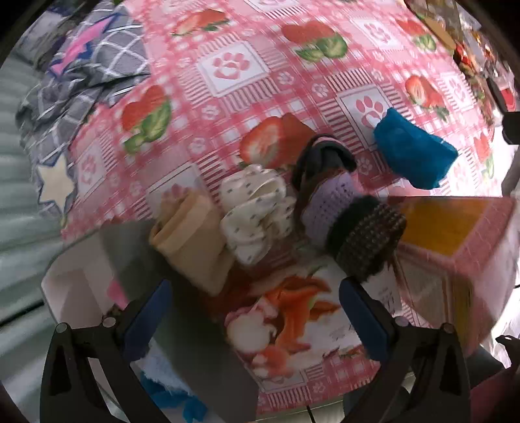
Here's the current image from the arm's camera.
Would the right arm have the shorter reach to the blue cloth at <412, 153>, if arms stood at the photo's left and right edges? Return JSON.
Answer:
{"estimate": "yes"}
If fog creeps into the image from the top edge, which of the fox-print card at <292, 319> or the white dotted scrunchie at <256, 214> is swallowed first? Return JSON.
Answer:
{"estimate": "the white dotted scrunchie"}
